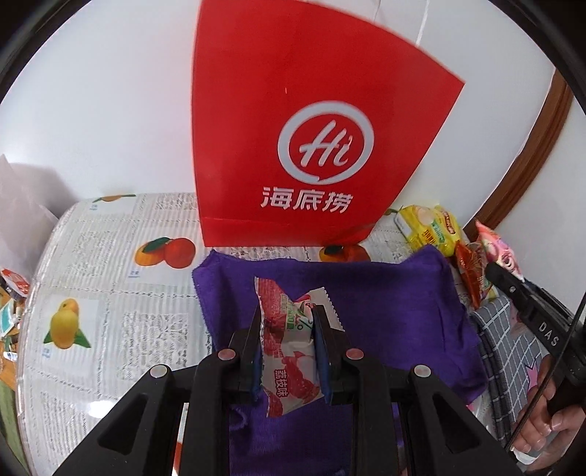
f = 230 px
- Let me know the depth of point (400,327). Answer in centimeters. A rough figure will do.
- Depth: 25 centimeters.
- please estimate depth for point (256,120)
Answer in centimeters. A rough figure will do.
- Maybe 15 centimeters.
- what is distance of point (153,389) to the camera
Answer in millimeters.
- Depth: 53 millimeters.
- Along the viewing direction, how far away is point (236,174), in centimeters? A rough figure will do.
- Approximately 19 centimeters.
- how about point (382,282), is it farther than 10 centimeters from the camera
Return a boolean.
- True
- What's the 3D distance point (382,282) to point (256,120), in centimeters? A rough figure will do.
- 24 centimeters or so.
